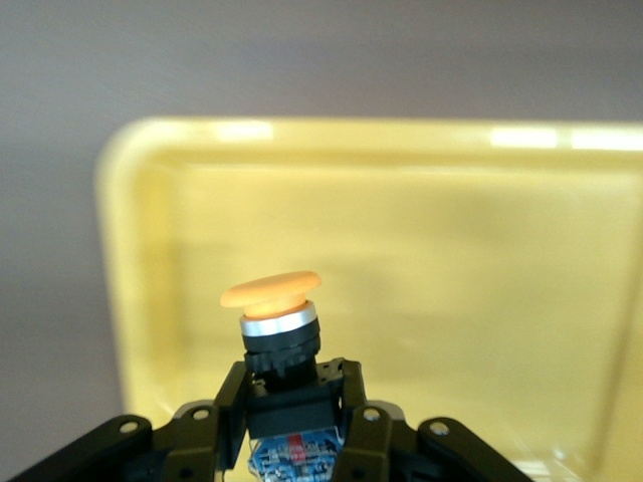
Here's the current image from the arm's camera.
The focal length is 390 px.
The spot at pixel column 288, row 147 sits 21.3 cm from the camera.
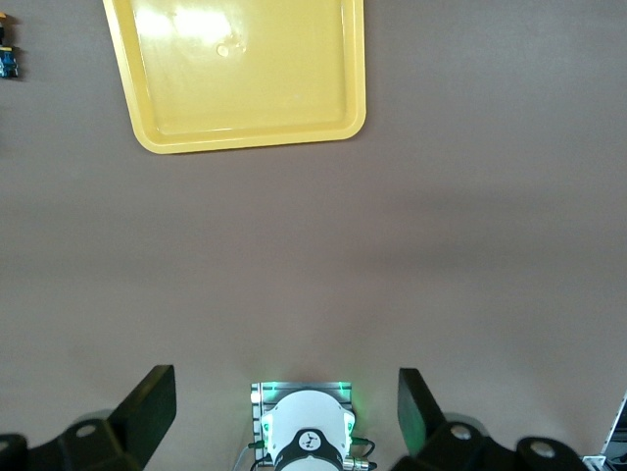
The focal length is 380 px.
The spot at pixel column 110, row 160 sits 57.9 cm from the camera.
